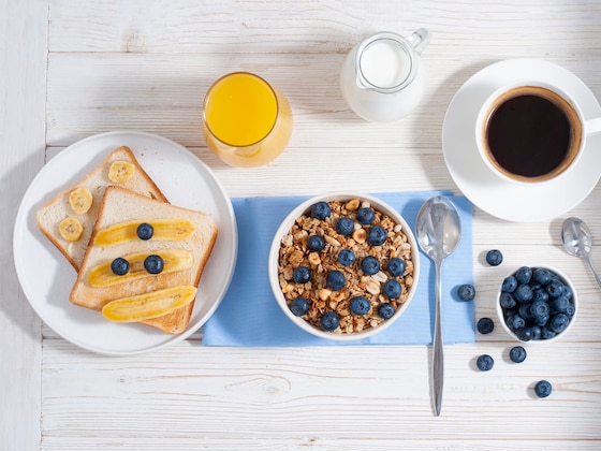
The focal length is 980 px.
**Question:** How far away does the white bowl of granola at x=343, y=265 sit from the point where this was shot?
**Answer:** Roughly 85.5 centimetres

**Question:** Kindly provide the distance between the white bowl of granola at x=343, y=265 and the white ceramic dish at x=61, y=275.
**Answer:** Roughly 26.3 centimetres

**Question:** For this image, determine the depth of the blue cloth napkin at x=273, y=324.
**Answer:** Roughly 90.6 centimetres

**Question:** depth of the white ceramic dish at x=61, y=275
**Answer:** Roughly 89.8 centimetres

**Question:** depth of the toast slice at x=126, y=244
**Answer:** Roughly 87.6 centimetres

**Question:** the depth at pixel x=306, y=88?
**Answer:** Roughly 92.7 centimetres

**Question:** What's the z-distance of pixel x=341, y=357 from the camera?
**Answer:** Roughly 91.9 centimetres

